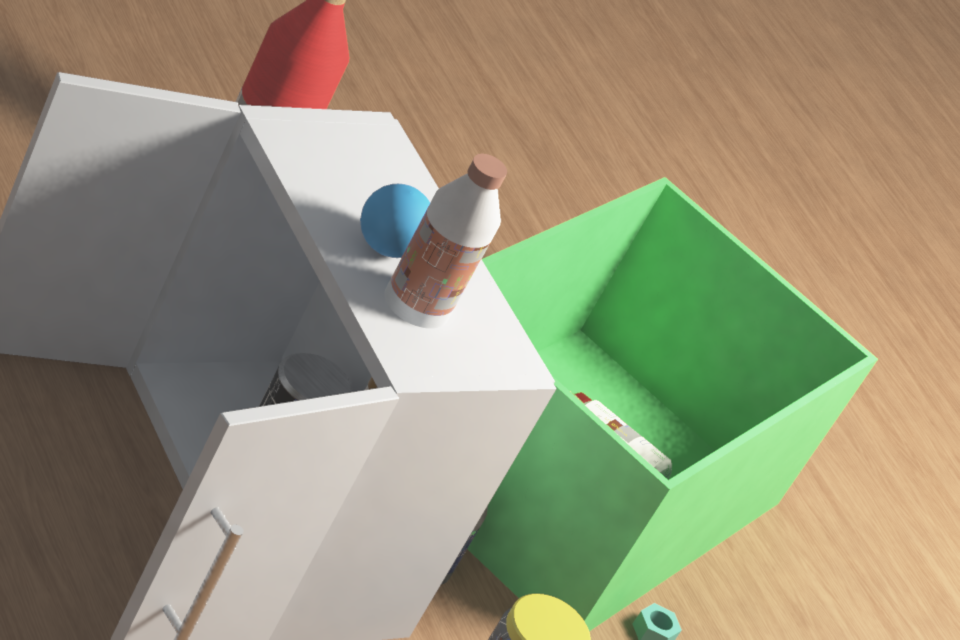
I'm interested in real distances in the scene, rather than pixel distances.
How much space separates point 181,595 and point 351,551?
6.77 inches

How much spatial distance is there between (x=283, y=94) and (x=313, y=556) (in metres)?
0.583

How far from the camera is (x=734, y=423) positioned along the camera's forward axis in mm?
2705

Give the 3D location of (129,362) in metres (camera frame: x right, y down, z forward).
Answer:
(-0.338, 0.041, 2.436)

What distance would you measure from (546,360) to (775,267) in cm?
45.5

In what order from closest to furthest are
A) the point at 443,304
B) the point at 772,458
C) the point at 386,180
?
the point at 443,304 < the point at 386,180 < the point at 772,458

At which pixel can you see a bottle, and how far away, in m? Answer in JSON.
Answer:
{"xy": [447, 245], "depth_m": 2.073}

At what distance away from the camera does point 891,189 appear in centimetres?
332.3

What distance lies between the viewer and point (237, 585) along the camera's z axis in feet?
6.958

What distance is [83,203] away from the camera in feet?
7.474

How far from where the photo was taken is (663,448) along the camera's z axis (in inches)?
106.12

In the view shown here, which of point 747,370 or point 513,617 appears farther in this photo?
point 747,370

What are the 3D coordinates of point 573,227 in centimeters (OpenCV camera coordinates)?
(9.4, -9.3, 254.0)

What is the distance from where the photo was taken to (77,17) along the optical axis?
2.848 meters

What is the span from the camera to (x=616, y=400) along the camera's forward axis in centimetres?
272.5

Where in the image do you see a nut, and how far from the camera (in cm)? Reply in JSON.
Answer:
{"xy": [656, 624], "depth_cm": 247.9}

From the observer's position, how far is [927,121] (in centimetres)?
350.8

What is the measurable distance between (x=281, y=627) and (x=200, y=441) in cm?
23.8
